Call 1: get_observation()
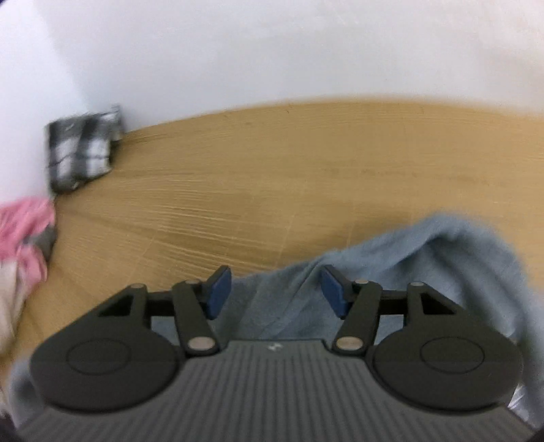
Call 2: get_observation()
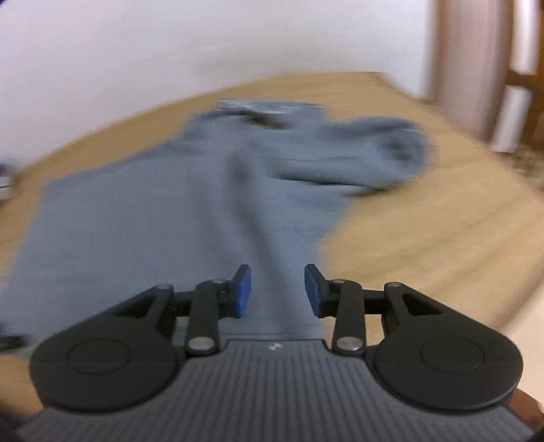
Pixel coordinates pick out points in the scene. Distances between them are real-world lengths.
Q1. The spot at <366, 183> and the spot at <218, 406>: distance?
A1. 27.6 centimetres

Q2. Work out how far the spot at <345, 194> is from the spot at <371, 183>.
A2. 3.5 centimetres

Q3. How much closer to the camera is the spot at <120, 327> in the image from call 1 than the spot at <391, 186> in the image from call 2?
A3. 21.9 centimetres

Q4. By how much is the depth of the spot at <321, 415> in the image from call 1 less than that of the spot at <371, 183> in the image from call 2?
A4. 23.6 centimetres

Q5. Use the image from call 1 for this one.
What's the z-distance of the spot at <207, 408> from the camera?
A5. 4.0 centimetres

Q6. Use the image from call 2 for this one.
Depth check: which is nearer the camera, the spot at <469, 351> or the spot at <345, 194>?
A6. The spot at <469, 351>

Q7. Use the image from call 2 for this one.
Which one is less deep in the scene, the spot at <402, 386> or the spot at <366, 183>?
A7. The spot at <402, 386>

